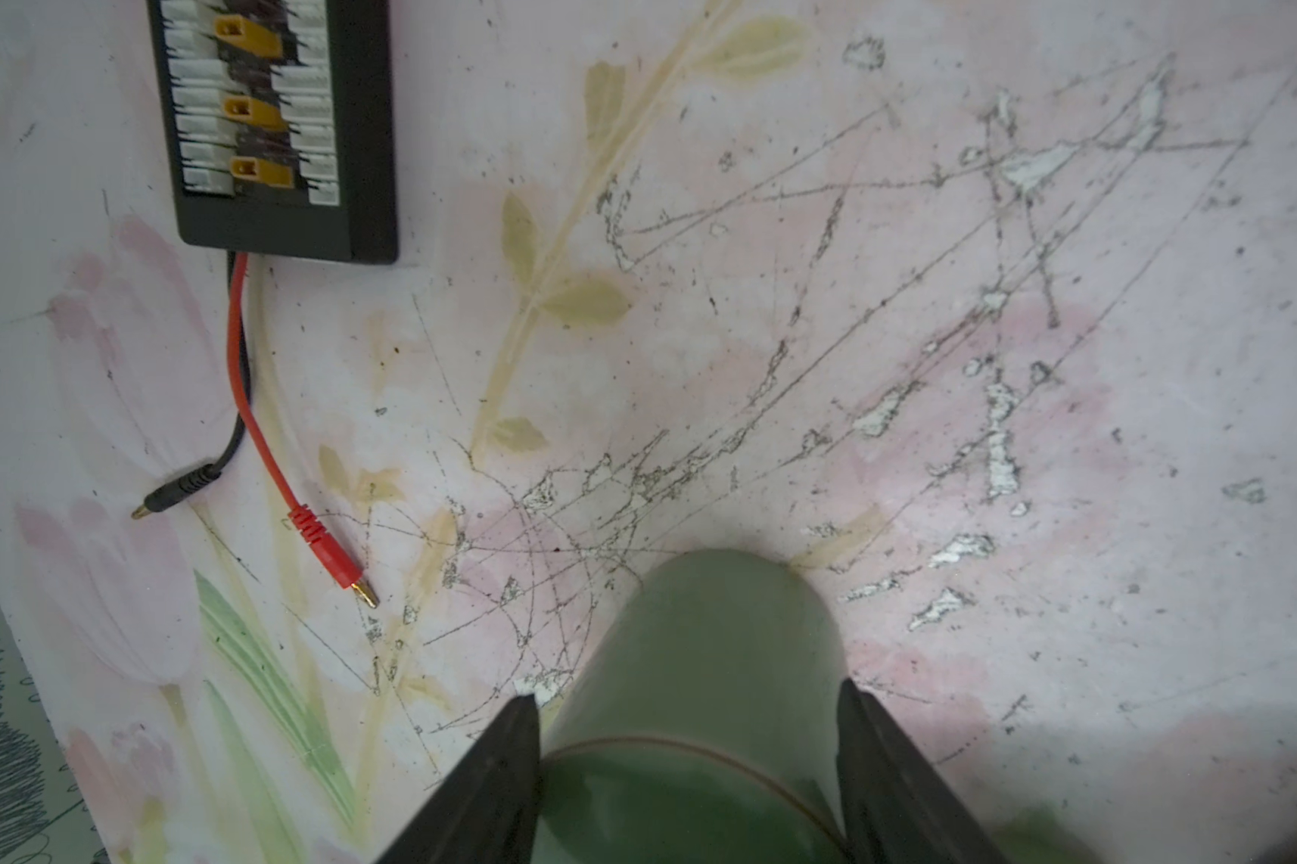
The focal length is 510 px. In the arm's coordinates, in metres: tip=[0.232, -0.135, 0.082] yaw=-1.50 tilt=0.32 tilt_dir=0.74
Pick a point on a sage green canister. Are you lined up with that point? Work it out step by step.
Sage green canister: pixel (688, 776)
Going straight down, the gripper lands at: (691, 725)
Error right in the image ≈ 0.001 m
Error up in the image ≈ 0.000 m
Image right, in the arm's axes = (cos(yaw), sin(yaw)) = (cos(-1.50), sin(-1.50)) = (0.071, -0.997)
Image up, in the arm's axes = (-sin(yaw), cos(yaw)) = (0.997, 0.071)
Move = error right × image right + error up × image up = 0.001 × (0.071, -0.997) + 0.000 × (0.997, 0.071) = (0.000, -0.001) m
Goal = tip + move = (0.232, -0.135) + (0.000, -0.001) = (0.232, -0.136) m
Length of the move = √(0.000² + (-0.001)²) = 0.001 m
Lined up (within 0.02 m)? 0.001 < 0.02, so yes
